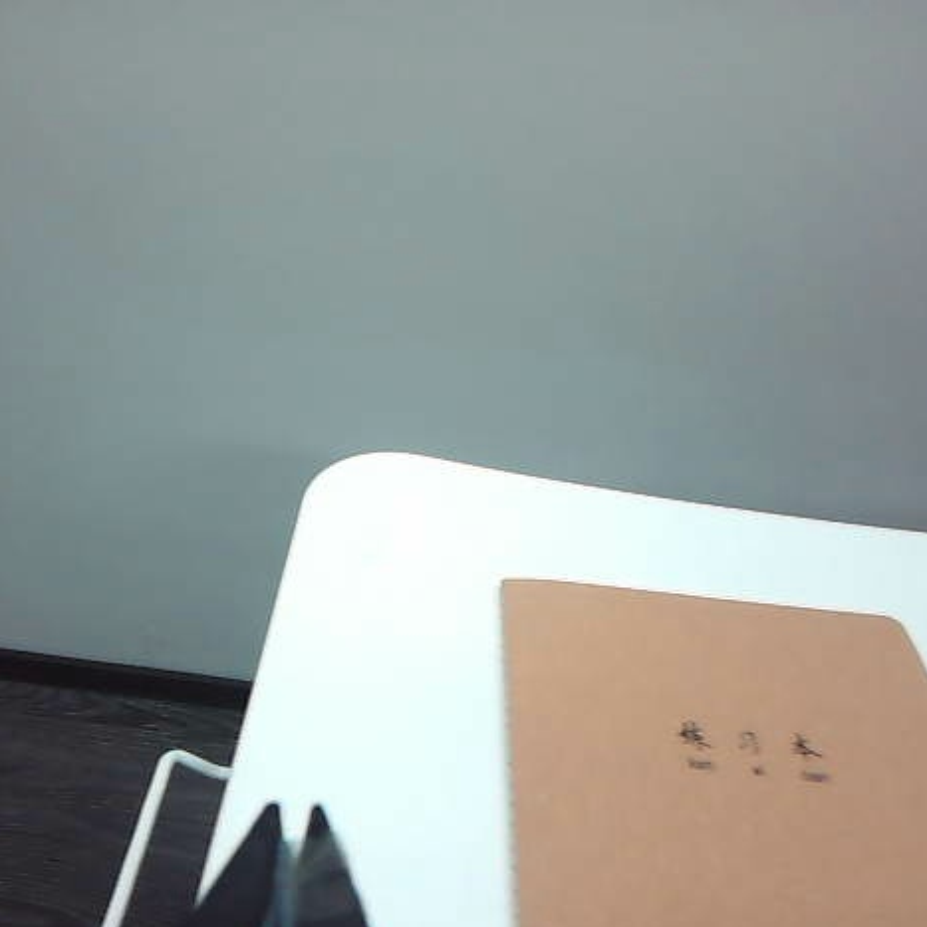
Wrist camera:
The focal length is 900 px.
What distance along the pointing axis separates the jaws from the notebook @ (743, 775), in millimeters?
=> Something like 180 millimeters.
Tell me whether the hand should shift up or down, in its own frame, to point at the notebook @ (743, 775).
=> Shift down.
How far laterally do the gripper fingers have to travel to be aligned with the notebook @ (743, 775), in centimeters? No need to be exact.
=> About 14 centimeters to the right, I think.
